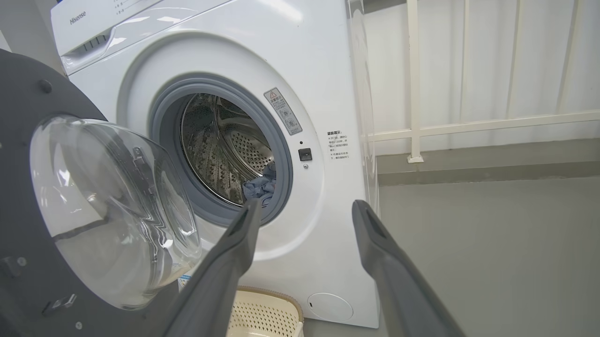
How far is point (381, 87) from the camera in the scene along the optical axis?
3.117 ft

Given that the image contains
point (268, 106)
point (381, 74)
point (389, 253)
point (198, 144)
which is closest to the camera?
point (389, 253)

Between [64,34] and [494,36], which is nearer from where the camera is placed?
[64,34]

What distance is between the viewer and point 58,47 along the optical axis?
0.415m

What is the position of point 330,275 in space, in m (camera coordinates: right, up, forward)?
(0.059, -0.210, 0.442)

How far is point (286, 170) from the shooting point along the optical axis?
40.3 cm

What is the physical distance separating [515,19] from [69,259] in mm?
1269

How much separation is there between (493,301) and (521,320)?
6.0 cm

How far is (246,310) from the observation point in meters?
0.519

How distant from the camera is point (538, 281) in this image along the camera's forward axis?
20.30 inches

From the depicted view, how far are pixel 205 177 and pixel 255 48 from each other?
1.532 feet

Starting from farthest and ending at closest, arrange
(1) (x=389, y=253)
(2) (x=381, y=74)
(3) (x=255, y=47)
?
(2) (x=381, y=74) → (3) (x=255, y=47) → (1) (x=389, y=253)

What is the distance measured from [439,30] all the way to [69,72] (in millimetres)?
1113

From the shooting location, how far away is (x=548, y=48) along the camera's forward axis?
30.32 inches

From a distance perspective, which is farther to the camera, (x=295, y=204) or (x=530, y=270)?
(x=530, y=270)

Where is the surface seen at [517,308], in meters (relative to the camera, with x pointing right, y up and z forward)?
(0.474, -0.309, 0.474)

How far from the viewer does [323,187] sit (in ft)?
1.274

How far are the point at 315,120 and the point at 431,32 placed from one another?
2.731 feet

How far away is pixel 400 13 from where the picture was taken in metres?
0.823

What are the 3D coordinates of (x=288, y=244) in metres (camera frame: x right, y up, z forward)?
(-0.024, -0.155, 0.461)

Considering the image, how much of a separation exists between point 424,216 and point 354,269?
1.780 ft

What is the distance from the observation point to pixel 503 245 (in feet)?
2.100

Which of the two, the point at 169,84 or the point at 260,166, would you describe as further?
the point at 260,166
